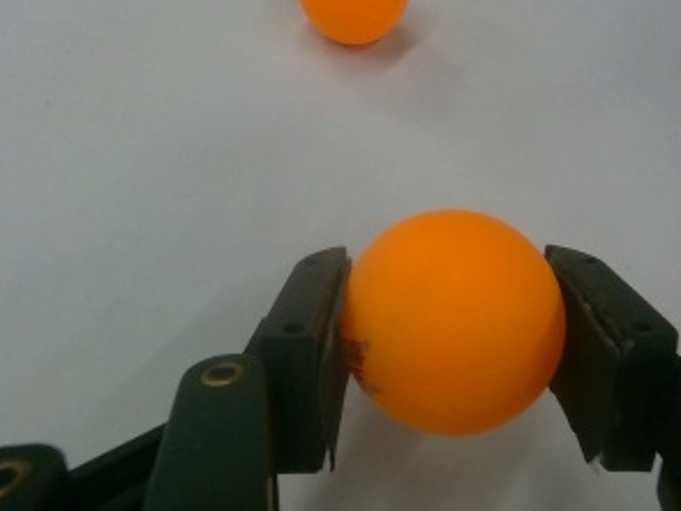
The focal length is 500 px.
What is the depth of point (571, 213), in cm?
15.8
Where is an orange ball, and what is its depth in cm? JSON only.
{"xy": [453, 320], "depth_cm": 6.7}
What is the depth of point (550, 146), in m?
0.172
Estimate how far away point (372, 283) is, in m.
0.073
